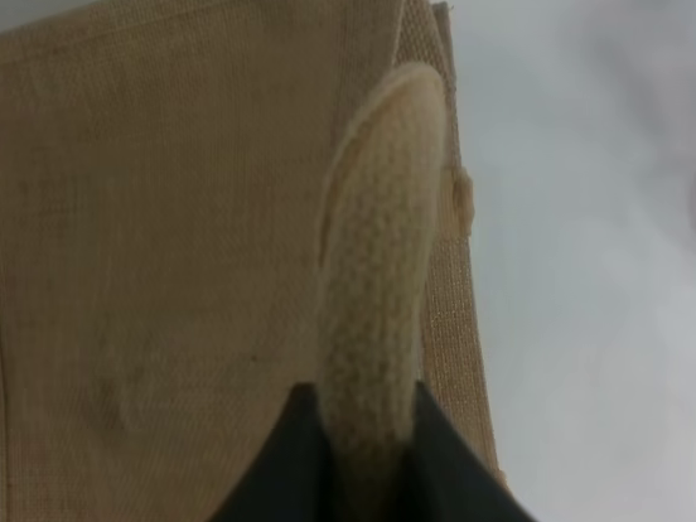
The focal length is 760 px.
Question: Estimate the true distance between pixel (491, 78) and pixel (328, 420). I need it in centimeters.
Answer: 31.2 centimeters.

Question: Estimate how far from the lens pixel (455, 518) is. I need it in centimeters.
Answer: 8.3 centimeters.

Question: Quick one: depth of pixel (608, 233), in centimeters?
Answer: 38.7 centimeters.

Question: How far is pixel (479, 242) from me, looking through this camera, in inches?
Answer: 14.7 inches.

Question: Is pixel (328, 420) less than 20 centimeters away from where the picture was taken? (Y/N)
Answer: Y.

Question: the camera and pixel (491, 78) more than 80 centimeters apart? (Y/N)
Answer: N.

